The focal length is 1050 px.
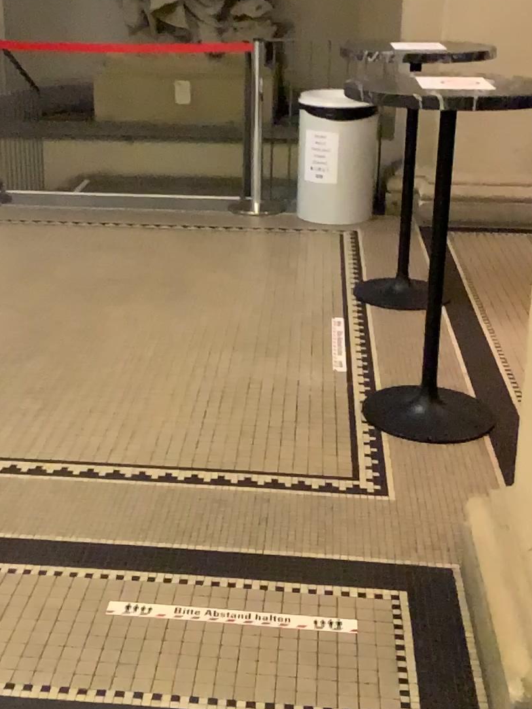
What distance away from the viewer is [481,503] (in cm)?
254

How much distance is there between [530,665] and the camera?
2.09 metres

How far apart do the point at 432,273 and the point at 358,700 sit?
1552 mm

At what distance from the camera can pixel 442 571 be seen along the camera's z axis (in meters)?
2.71

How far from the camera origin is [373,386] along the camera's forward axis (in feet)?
12.7

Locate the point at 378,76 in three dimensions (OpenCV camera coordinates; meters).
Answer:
(0.46, -1.13, 4.23)

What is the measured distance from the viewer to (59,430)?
342 centimetres

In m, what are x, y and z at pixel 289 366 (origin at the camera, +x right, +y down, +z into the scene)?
(0.09, 0.04, 3.95)

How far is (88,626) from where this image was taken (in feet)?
8.08

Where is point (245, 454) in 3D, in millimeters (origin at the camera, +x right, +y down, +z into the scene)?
(-65, 308, 3295)

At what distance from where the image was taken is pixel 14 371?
3.84 meters

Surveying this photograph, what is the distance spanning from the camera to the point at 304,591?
8.63 feet

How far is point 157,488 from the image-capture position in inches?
121
